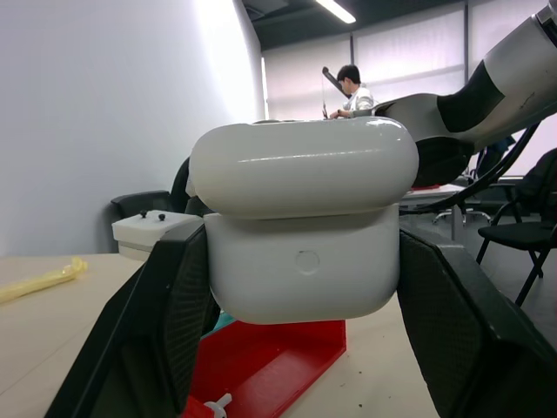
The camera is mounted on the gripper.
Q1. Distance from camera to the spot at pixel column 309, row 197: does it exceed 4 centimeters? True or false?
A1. true

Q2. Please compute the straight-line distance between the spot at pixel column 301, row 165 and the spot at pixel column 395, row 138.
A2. It's about 2.2 centimeters.

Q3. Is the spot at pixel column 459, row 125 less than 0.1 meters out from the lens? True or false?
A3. false

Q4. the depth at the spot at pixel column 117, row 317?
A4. Maybe 6.4 centimeters.

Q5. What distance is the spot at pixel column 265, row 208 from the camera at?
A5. Close to 8.0 centimeters.

